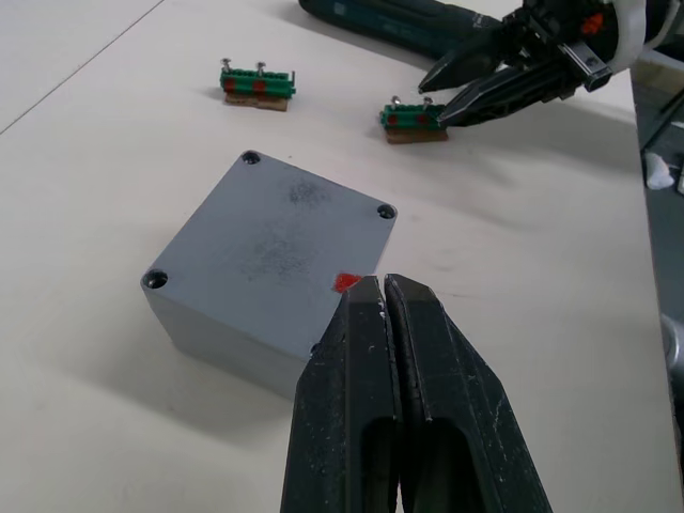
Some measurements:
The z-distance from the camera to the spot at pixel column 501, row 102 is 265 millimeters.
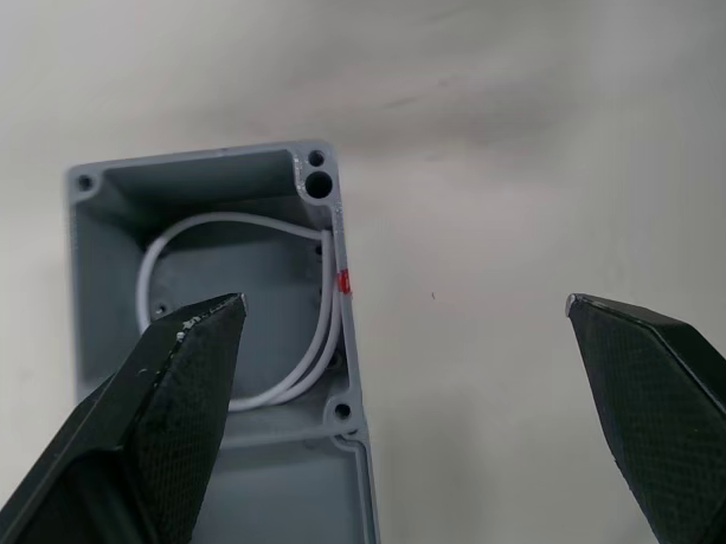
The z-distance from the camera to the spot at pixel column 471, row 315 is 148 millimeters.
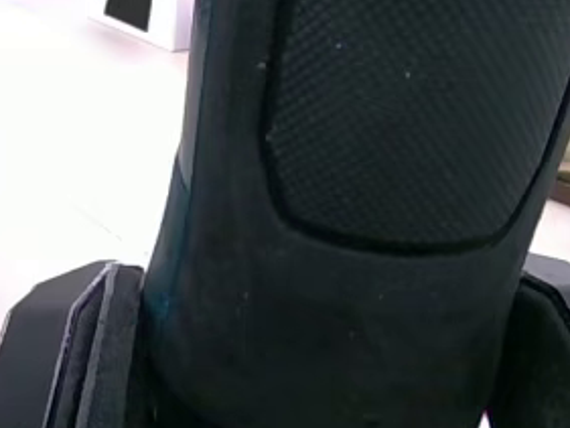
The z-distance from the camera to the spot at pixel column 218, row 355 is 74 millimeters.
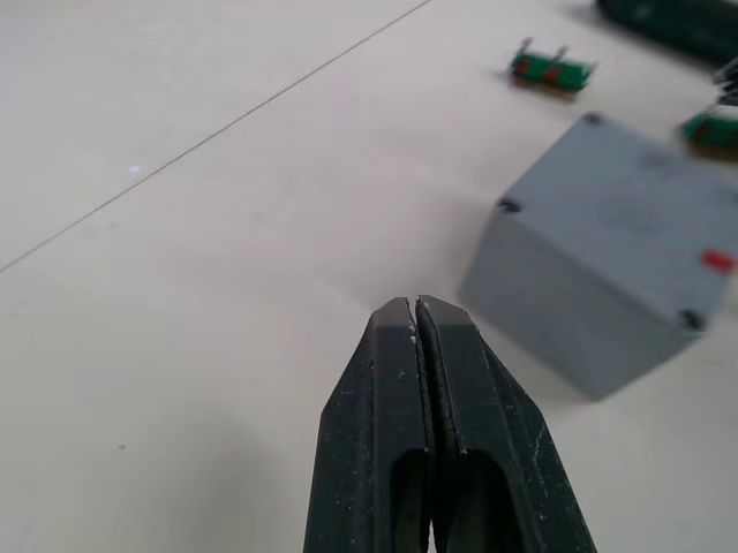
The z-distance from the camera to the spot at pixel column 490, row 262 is 167 millimeters.
